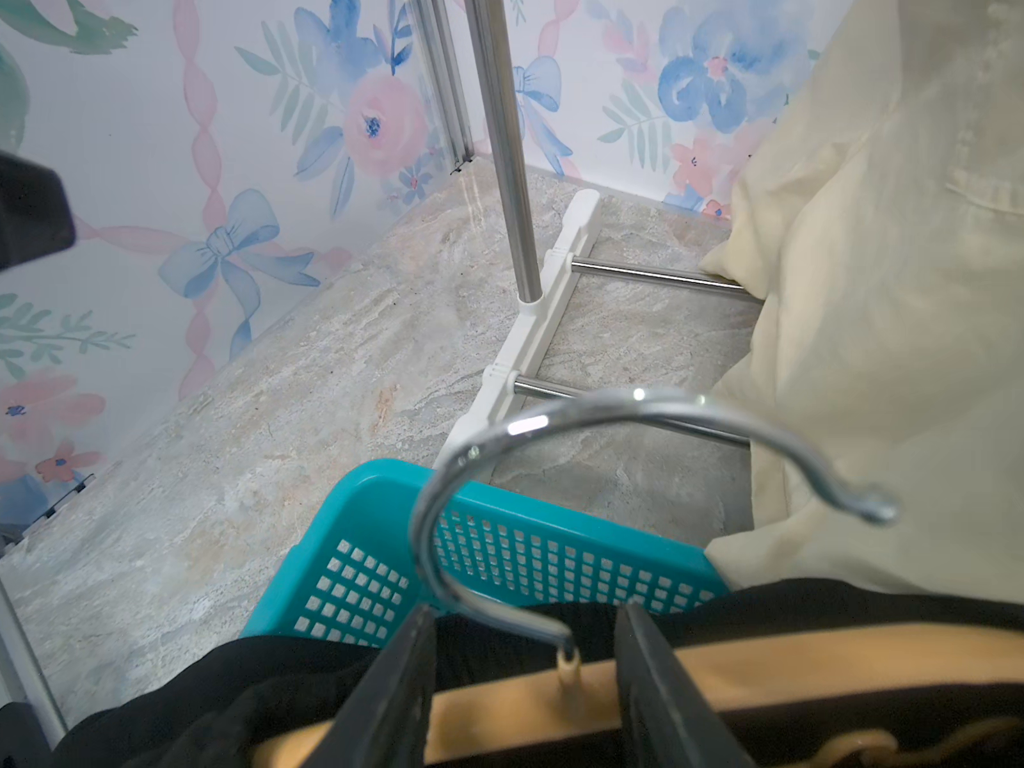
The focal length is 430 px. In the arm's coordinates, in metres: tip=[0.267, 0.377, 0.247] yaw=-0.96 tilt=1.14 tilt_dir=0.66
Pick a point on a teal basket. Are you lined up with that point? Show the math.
Teal basket: at (525, 550)
Where the gripper would land if lowered vertically: (579, 709)
Gap right in the picture ≈ -0.027 m
Gap up in the picture ≈ 0.071 m
Picture right, in the arm's axes = (cos(yaw), sin(yaw)) = (cos(-0.96), sin(-0.96)) = (0.574, -0.819)
Picture up, in the arm's axes = (-sin(yaw), cos(yaw)) = (0.819, 0.574)
Move = gap right × picture right + gap up × picture up = -0.027 × (0.574, -0.819) + 0.071 × (0.819, 0.574) = (0.043, 0.063) m
New position = tip + move = (0.267, 0.377) + (0.043, 0.063) = (0.310, 0.440) m
Distance to move = √(0.043² + 0.063²) = 0.076 m
Lined up (within 0.02 m)? 0.076 ≥ 0.02, so no
